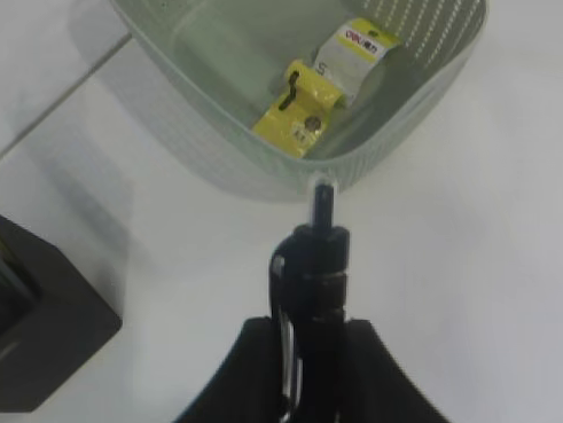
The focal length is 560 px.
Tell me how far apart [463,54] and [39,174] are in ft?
0.929

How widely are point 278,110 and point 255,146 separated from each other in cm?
8.4

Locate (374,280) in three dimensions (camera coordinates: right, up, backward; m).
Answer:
(0.058, -0.043, -0.348)

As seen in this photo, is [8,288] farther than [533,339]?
No

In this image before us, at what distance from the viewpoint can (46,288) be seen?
0.871 ft

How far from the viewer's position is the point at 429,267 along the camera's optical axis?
1.139 feet

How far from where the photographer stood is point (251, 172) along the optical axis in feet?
1.239

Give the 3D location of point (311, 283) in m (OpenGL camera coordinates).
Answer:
(0.006, -0.014, -0.109)

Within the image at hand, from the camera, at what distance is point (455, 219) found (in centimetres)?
35.5

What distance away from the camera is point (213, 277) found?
1.173 feet

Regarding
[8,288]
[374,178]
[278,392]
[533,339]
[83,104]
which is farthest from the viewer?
[83,104]

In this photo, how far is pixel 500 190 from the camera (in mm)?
358

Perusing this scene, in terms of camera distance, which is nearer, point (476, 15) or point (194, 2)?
point (476, 15)

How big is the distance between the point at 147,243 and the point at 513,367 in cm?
23.6

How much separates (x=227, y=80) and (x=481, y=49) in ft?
0.583

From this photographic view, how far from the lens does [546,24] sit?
39.2cm

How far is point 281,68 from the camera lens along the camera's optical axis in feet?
1.297
